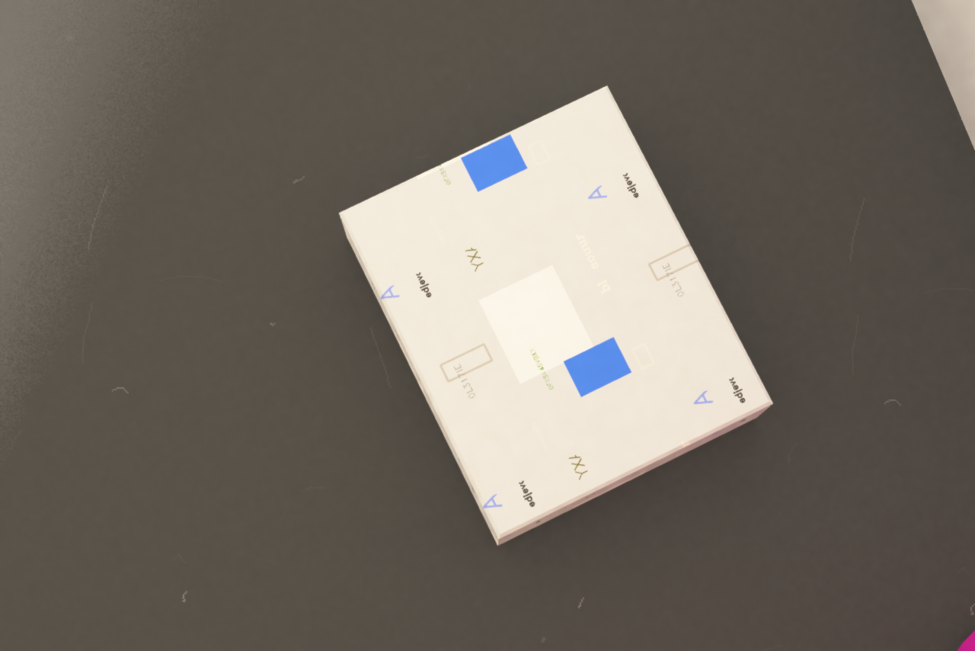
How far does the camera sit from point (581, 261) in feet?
1.424

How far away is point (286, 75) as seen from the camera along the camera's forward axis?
47.1 cm

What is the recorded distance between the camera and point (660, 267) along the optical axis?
0.434 meters

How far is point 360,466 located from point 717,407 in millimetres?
90

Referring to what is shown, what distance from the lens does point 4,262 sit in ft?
1.516

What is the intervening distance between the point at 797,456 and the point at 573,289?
0.238 feet

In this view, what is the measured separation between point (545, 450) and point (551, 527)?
1.27 inches

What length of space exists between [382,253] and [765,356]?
0.100 meters

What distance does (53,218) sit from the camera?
0.464m

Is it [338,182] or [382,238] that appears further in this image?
[338,182]

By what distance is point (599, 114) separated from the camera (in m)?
0.440

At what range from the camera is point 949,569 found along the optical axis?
44.9cm

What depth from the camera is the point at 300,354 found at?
45.8 centimetres

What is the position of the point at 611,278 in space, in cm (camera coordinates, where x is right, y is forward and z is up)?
(2.9, 43.3, 1.1)

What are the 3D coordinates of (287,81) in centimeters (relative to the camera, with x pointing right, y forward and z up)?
(-5.1, 47.0, 6.2)

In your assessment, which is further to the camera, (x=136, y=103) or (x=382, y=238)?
(x=136, y=103)

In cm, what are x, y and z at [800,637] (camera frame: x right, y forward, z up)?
(7.6, 44.6, -7.6)

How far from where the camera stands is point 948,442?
45.5cm

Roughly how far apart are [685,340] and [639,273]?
0.063 feet

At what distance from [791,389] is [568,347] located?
6.3 centimetres
